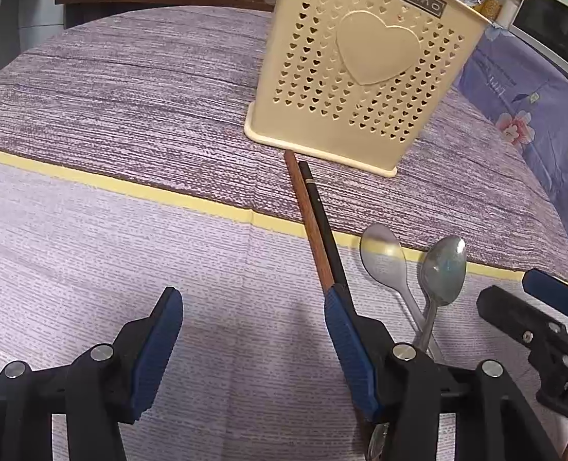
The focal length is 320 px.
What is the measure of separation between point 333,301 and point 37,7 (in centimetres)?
101.6

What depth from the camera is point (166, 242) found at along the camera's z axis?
0.157m

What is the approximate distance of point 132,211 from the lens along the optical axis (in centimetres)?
16.2

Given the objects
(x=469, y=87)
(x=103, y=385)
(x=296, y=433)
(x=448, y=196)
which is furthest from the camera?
(x=469, y=87)

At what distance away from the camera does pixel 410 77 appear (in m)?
0.185

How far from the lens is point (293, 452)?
4.39 inches

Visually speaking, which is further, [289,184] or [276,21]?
[289,184]

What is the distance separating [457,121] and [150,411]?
0.510m

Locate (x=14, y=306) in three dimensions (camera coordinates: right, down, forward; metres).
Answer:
(-0.126, 0.039, 0.106)

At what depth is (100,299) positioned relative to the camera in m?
0.126

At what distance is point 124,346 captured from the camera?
0.252 ft

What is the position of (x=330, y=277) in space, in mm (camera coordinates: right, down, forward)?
(25, 25, 167)

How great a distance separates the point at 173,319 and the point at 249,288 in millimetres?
57

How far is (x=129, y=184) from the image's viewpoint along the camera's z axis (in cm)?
17.2

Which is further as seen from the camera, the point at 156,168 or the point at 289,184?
the point at 289,184

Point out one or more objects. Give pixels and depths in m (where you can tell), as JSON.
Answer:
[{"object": "yellow band", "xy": [99, 178]}, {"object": "floral purple cloth", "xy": [562, 133]}, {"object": "microwave", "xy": [562, 24]}, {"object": "cream perforated utensil holder", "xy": [361, 66], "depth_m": 0.180}]

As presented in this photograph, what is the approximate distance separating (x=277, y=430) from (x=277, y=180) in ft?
0.503

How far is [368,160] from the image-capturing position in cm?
24.5
